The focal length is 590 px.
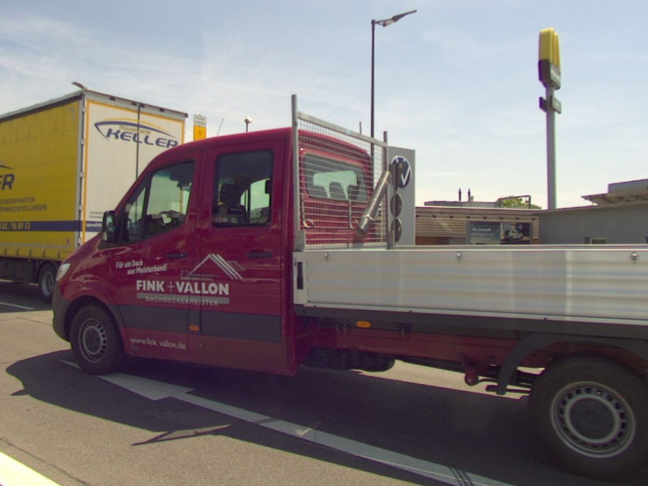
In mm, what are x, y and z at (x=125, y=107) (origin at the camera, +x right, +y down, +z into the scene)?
(-3833, -2551, 10838)

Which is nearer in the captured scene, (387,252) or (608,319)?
(608,319)

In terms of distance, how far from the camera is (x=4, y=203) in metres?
12.1

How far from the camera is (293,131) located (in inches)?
184

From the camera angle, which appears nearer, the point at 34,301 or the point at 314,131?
the point at 314,131

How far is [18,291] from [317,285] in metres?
12.0

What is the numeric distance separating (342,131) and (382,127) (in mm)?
510

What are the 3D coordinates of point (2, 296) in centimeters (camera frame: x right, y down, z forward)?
(-723, 120, 1241)

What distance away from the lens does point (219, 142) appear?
501 cm

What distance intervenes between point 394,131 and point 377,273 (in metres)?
1.51

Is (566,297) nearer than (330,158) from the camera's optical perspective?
Yes

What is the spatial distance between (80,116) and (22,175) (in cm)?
236

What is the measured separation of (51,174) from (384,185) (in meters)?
8.42

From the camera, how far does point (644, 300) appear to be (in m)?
3.56

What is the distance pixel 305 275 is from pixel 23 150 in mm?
9679

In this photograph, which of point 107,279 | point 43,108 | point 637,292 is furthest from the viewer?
point 43,108

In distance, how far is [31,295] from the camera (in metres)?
12.7

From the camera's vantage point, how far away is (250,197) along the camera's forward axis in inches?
188

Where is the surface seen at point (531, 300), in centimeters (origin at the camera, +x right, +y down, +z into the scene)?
(125, 33, 380)

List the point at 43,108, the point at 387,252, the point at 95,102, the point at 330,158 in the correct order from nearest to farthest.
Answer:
the point at 387,252, the point at 330,158, the point at 95,102, the point at 43,108

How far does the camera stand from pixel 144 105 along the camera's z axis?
11.2m

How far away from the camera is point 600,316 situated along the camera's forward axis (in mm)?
3656

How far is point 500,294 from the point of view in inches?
152
